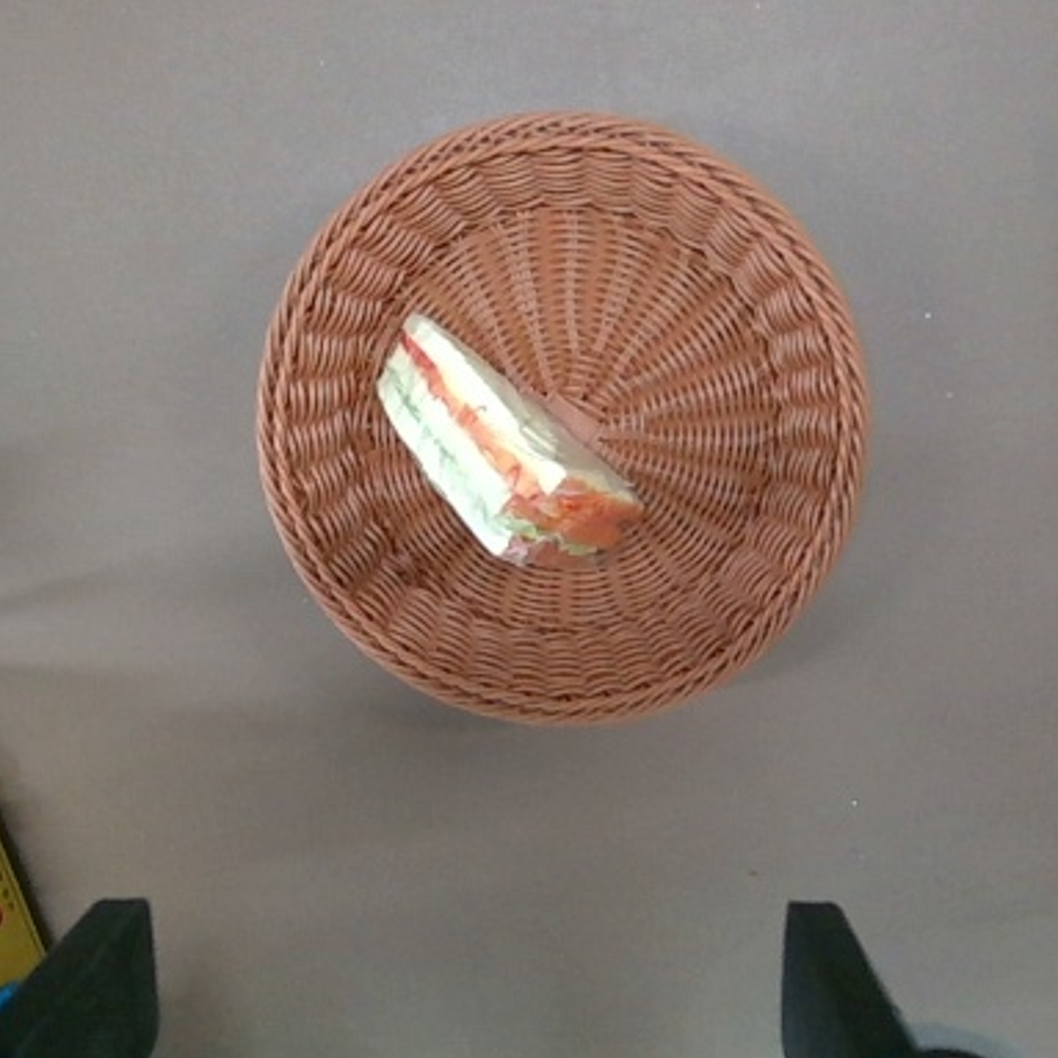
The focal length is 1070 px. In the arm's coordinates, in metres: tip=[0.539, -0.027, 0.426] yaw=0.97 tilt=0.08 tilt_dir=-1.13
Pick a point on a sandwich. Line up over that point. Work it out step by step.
Sandwich: pixel (495, 440)
Going straight down, the gripper lands at: (552, 532)
Gap right in the image: about -0.025 m
Gap up in the image: about 0.038 m
Image right, in the arm's axes = (cos(yaw), sin(yaw)) = (cos(0.97), sin(0.97)) = (0.565, 0.825)
Image up, in the arm's axes = (-sin(yaw), cos(yaw)) = (-0.825, 0.565)
Move = gap right * image right + gap up * image up = -0.025 * (0.565, 0.825) + 0.038 * (-0.825, 0.565) = (-0.045, 0.001) m
New position = tip + move = (0.539, -0.027) + (-0.045, 0.001) = (0.494, -0.026) m
Distance to move = sqrt((-0.045)^2 + 0.001^2) = 0.045 m
Lined up already (within 0.02 m)? 0.045 >= 0.02, so no
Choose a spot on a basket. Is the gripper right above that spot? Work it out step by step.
Basket: pixel (744, 534)
Going straight down, the gripper lands at: (552, 532)
Gap right in the image: about 0.096 m
Gap up in the image: about -0.022 m
Image right, in the arm's axes = (cos(yaw), sin(yaw)) = (cos(0.97), sin(0.97)) = (0.565, 0.825)
Image up, in the arm's axes = (-sin(yaw), cos(yaw)) = (-0.825, 0.565)
Move = gap right * image right + gap up * image up = 0.096 * (0.565, 0.825) + (-0.022) * (-0.825, 0.565) = (0.072, 0.067) m
New position = tip + move = (0.539, -0.027) + (0.072, 0.067) = (0.611, 0.040) m
Distance to move = sqrt(0.072^2 + 0.067^2) = 0.098 m
Lined up (within 0.02 m)? 0.098 >= 0.02, so no
